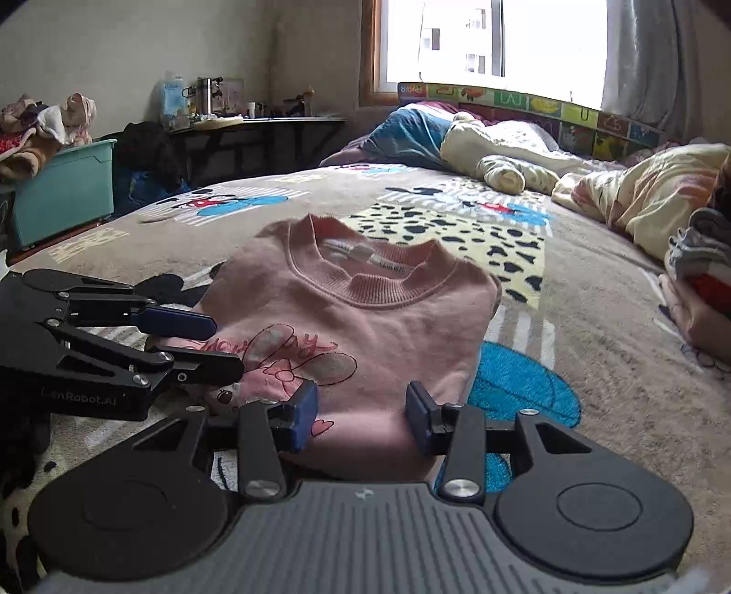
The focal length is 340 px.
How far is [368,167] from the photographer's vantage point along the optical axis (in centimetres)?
109.5

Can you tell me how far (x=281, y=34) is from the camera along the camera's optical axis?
1685mm

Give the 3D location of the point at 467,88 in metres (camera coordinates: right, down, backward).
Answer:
(0.517, -1.084, -1.357)

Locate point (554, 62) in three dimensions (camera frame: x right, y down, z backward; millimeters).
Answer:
(941, -1204, -1126)

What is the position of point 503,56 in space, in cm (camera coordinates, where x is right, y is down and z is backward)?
(72.7, -129.9, -127.1)

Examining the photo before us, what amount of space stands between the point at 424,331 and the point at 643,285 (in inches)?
15.44

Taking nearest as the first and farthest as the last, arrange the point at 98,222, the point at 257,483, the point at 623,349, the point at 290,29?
the point at 257,483
the point at 623,349
the point at 98,222
the point at 290,29

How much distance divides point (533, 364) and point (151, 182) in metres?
1.370

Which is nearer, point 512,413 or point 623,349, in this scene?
point 512,413

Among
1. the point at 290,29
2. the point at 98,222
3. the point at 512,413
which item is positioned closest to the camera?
the point at 512,413

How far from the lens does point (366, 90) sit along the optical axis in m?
1.644

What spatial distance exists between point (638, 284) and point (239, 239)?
0.537 meters

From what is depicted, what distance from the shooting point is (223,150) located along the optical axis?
1.798 m

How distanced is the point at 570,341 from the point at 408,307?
0.150 meters

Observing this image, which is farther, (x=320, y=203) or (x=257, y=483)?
(x=320, y=203)

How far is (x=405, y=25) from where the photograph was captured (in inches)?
55.72

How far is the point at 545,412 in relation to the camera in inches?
6.87

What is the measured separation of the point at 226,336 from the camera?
0.199 metres

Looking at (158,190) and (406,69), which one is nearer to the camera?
(158,190)

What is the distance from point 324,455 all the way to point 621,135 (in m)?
1.743

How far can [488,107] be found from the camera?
134.9cm

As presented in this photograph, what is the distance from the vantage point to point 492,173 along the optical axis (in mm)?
875

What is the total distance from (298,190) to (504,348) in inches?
24.14
